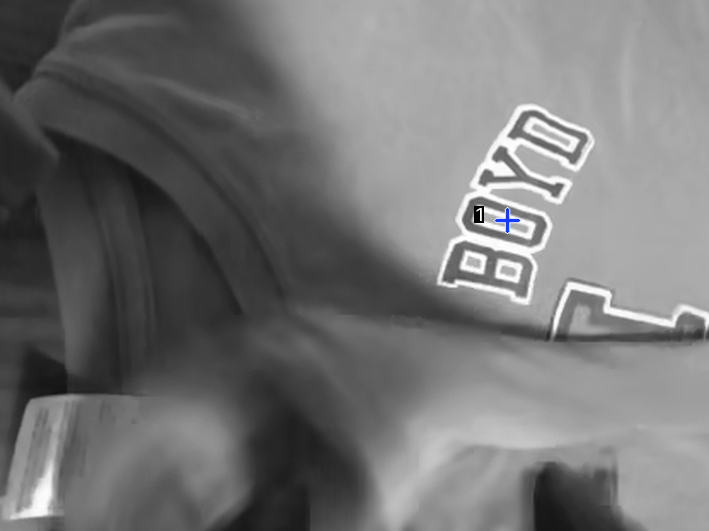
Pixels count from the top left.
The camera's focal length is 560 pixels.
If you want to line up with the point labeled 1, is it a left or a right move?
Right
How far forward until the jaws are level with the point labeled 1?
About 0.154 meters
